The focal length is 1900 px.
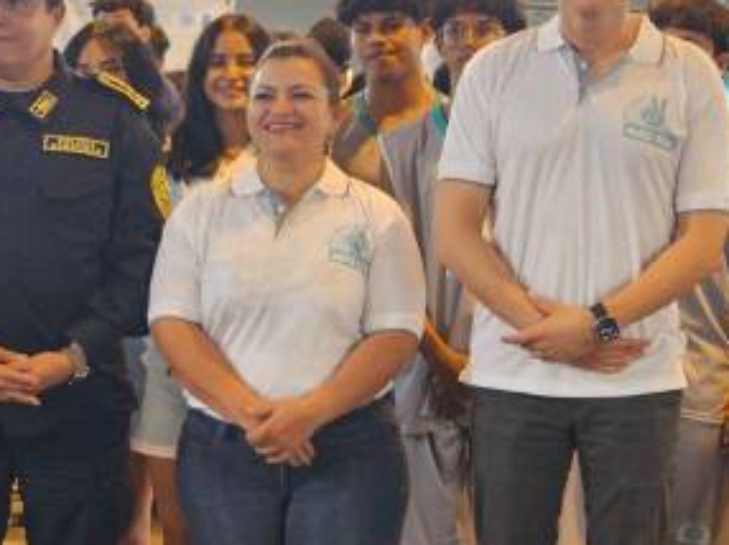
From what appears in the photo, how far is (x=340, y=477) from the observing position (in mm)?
4001

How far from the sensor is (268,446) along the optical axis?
3.93 m

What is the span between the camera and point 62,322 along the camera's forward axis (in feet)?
14.1

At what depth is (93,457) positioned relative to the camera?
14.3ft

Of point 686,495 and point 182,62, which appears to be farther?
point 182,62

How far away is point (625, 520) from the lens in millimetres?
3986

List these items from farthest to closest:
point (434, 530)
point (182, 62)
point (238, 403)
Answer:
1. point (182, 62)
2. point (434, 530)
3. point (238, 403)

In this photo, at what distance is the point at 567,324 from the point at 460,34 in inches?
62.3

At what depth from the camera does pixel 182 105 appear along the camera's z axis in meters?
5.80

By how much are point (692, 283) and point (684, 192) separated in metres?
0.21

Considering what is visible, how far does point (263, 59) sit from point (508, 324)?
0.80m

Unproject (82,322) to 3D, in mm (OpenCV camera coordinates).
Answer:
(-636, 112, 4288)

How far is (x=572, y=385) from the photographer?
157 inches

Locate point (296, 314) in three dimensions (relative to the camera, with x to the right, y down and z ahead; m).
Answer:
(-0.14, 0.09, 4.01)

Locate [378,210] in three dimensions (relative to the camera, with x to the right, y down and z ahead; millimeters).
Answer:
(31, -137, 4158)

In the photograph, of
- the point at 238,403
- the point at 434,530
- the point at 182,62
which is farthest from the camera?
the point at 182,62

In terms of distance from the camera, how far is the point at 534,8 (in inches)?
592

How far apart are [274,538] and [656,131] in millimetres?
1180

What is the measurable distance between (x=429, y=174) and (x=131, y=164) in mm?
877

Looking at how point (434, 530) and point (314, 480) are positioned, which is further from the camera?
point (434, 530)

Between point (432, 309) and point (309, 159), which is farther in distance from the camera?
point (432, 309)

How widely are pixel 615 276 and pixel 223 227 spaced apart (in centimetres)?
85

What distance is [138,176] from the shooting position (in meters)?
4.37
